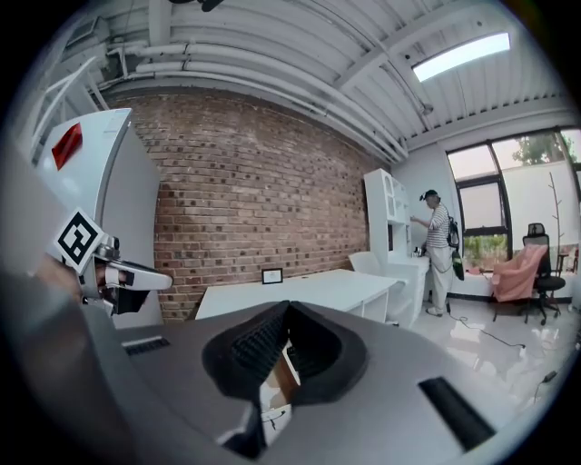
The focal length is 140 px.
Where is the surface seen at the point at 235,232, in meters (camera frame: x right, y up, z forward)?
(-0.398, 0.009, 0.944)

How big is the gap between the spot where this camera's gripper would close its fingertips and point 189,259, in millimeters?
965

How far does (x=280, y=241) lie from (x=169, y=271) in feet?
2.741

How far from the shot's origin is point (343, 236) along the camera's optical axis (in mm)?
1465

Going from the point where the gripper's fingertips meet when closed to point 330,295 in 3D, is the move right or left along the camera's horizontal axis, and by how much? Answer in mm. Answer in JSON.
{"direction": "right", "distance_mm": 232}

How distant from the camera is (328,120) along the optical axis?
4.768 feet

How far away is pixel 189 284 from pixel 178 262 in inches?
6.45

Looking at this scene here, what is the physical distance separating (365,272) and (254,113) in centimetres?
192.5

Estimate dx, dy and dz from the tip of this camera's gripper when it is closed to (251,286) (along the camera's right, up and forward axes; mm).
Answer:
(-270, -315, 789)

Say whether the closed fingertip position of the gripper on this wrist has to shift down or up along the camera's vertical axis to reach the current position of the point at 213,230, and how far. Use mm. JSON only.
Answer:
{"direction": "up", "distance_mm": 75}

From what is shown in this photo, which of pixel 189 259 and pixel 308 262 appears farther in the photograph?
pixel 308 262

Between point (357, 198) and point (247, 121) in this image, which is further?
point (357, 198)

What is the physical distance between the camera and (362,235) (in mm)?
1642

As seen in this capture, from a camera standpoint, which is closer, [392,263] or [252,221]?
[252,221]

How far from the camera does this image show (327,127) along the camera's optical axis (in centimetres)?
149.0

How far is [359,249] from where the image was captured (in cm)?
159.3

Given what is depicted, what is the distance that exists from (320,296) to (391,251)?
1896 mm

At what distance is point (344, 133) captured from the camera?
5.433 ft

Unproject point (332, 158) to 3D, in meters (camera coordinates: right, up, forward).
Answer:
(0.491, 0.885, 1.469)

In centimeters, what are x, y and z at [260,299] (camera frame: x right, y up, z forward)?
(-16.8, -35.8, 69.4)

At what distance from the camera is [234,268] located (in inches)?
36.52

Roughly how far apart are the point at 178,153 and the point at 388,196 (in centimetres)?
216.5

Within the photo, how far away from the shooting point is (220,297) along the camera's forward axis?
684 millimetres

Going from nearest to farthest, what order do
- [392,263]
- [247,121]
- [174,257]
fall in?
[174,257] → [247,121] → [392,263]

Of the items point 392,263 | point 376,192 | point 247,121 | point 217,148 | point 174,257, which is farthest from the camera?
point 376,192

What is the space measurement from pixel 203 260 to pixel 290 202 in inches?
31.68

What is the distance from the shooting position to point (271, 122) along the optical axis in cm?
112.0
